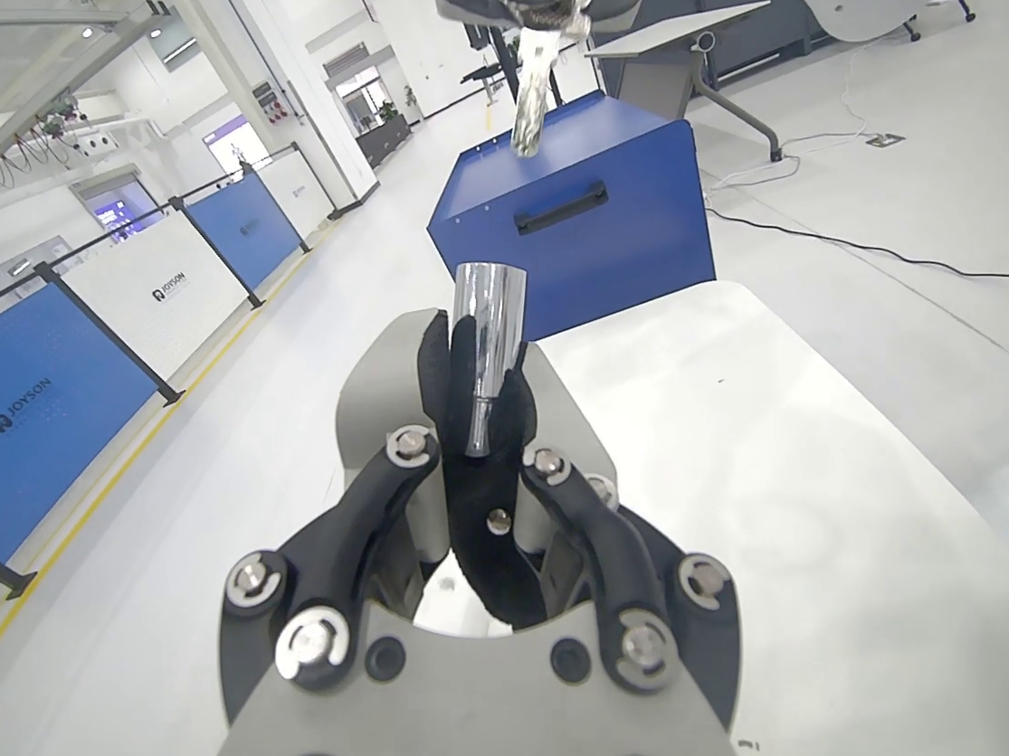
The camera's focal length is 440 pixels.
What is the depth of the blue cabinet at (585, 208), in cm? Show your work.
True span: about 40.4 cm
Edge pixels: (441, 258), (697, 170)
Apparent span = sqrt((697 - 441)^2 + (258 - 170)^2) = 271 px
Distance from the camera = focal length * true span / apparent span = 440 * 40.4 / 271 = 65.6 cm
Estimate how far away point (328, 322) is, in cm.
302.3
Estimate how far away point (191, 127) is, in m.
5.123
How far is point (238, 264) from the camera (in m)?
4.258
